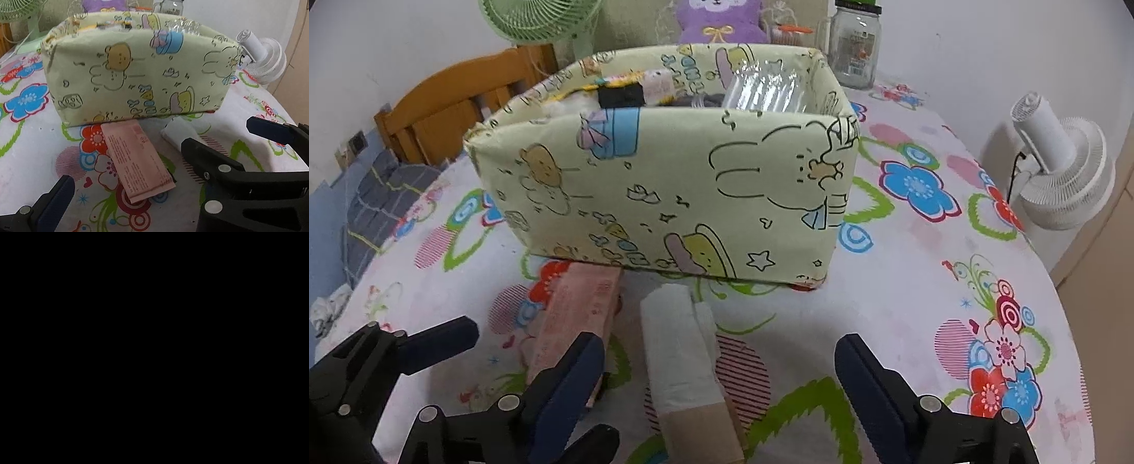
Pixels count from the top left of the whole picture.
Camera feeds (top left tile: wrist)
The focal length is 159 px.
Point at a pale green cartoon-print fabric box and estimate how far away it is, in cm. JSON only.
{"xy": [137, 75], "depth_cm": 12.8}
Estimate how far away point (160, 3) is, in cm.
39.3
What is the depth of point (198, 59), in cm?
12.7
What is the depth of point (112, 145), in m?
0.145
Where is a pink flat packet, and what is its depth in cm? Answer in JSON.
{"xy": [137, 165], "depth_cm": 13.2}
